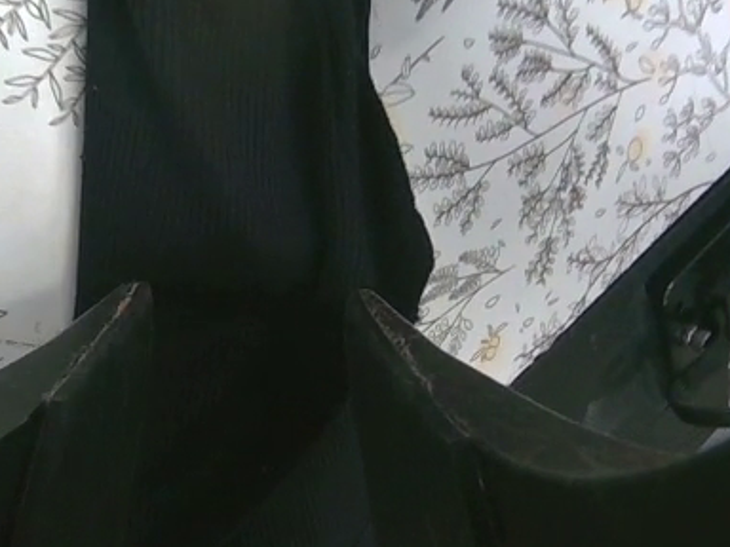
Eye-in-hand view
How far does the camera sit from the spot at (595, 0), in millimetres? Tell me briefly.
The spot at (595, 0) has a depth from the camera of 254 mm.
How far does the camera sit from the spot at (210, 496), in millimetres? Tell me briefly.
The spot at (210, 496) has a depth from the camera of 185 mm.
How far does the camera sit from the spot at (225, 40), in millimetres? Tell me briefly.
The spot at (225, 40) has a depth from the camera of 156 mm.
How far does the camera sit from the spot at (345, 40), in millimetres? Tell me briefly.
The spot at (345, 40) has a depth from the camera of 176 mm.
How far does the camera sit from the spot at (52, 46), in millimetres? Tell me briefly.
The spot at (52, 46) has a depth from the camera of 141 mm.
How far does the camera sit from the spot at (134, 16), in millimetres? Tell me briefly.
The spot at (134, 16) has a depth from the camera of 144 mm.
